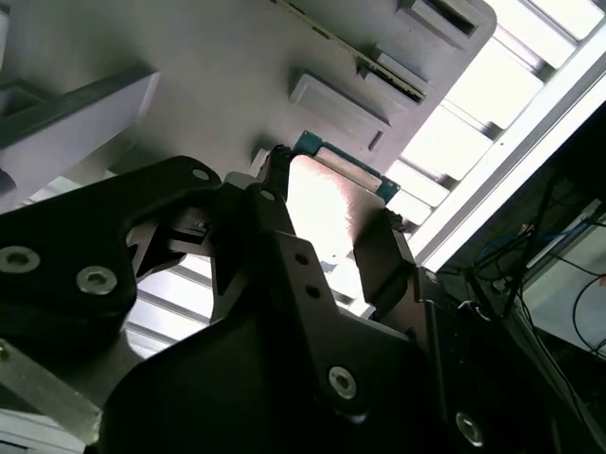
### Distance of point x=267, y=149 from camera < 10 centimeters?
no

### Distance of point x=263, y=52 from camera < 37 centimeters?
yes

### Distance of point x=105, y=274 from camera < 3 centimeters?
no

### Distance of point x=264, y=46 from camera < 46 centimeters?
yes

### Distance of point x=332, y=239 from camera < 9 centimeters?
no

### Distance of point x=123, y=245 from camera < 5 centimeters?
no

